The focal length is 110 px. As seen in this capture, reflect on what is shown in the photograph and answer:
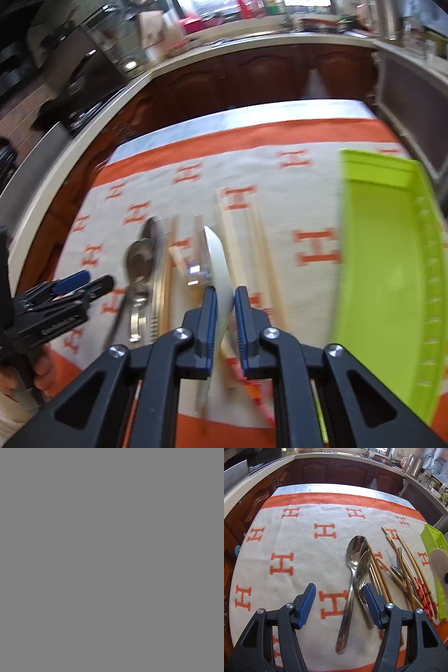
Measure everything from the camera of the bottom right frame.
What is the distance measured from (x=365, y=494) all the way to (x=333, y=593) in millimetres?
385

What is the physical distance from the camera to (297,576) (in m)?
0.167

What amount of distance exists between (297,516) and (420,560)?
0.341 metres

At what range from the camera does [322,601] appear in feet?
0.502

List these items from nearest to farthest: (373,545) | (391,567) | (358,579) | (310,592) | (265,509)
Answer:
1. (310,592)
2. (358,579)
3. (391,567)
4. (373,545)
5. (265,509)

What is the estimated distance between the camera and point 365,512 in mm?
273

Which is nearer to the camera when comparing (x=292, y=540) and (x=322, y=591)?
(x=322, y=591)

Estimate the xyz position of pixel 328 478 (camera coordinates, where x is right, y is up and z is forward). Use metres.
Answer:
(-0.076, 0.726, 0.744)

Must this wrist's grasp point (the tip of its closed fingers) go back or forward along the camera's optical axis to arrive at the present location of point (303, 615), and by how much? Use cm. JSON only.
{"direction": "back", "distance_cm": 5.9}

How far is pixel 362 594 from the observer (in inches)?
6.13

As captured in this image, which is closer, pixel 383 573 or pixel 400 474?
pixel 383 573

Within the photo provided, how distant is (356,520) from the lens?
9.82 inches

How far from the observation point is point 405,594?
0.556ft

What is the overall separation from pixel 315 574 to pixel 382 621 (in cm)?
13.1

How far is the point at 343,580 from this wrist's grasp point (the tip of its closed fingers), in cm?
4.3

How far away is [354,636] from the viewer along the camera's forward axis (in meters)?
0.129

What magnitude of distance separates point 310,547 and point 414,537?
0.299m

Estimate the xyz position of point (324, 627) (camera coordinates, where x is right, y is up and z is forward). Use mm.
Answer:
(-18, -100, 134)

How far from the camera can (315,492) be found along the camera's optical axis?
300mm

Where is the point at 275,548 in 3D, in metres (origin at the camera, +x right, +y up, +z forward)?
(-0.120, 0.022, 0.187)

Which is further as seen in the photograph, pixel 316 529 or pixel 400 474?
pixel 400 474

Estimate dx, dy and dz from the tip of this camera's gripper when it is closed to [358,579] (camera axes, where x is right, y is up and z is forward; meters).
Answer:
(0.029, 0.001, 0.026)

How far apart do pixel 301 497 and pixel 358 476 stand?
2.588ft

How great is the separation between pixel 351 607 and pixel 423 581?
18.8cm

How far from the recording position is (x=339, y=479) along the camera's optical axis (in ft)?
2.486

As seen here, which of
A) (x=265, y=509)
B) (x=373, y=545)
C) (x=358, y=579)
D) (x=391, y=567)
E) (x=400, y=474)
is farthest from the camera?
(x=400, y=474)

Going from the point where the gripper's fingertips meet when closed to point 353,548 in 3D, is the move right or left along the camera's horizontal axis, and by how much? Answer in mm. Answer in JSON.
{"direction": "right", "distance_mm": 25}
